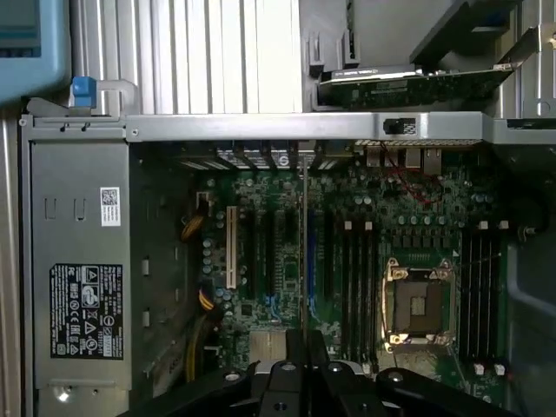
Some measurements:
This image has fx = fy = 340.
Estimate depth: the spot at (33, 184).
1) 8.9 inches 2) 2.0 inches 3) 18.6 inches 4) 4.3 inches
1
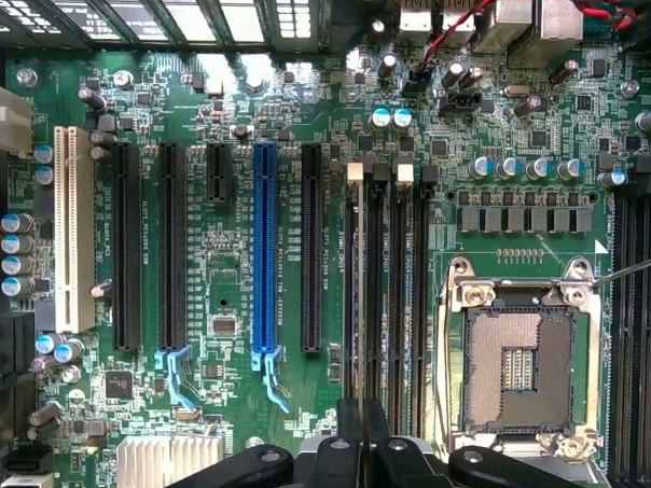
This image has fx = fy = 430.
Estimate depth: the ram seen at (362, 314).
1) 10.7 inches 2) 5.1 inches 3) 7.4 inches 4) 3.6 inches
3
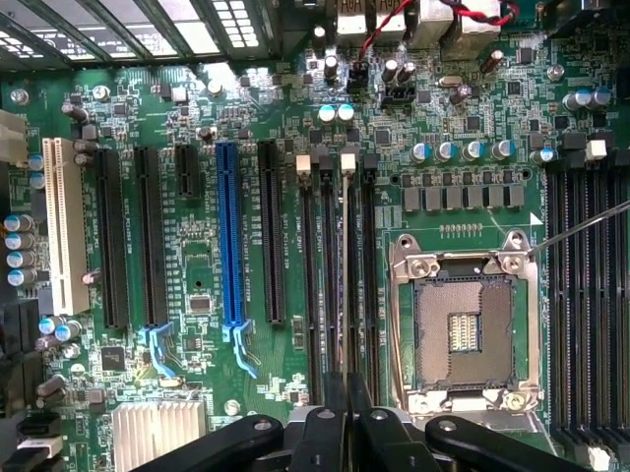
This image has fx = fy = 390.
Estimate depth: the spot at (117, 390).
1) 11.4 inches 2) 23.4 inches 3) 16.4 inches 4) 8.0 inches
4
